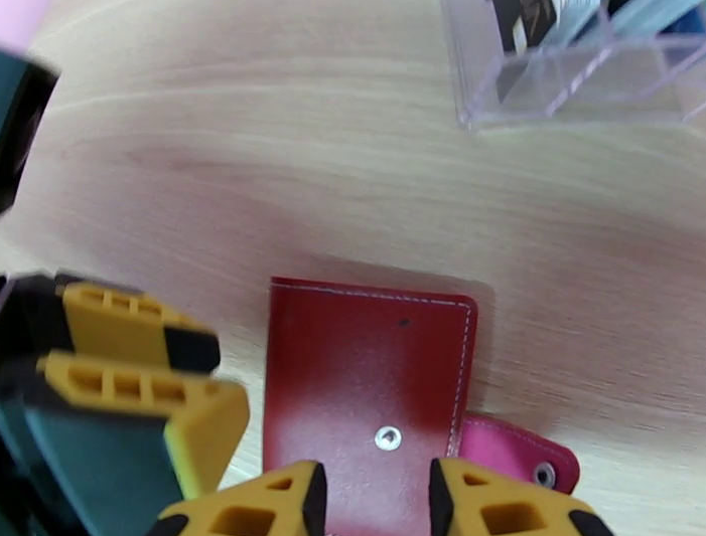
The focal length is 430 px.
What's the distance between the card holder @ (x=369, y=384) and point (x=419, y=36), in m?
0.138 m
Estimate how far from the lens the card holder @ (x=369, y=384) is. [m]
0.145 m
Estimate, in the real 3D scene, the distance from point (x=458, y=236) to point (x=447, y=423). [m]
0.065 m
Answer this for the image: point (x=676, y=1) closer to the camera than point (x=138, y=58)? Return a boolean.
true
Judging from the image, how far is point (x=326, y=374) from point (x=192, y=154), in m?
0.126 m
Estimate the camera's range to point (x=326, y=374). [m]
0.151 m
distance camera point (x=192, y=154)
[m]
0.195 m
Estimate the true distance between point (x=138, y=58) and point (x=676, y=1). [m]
0.284 m
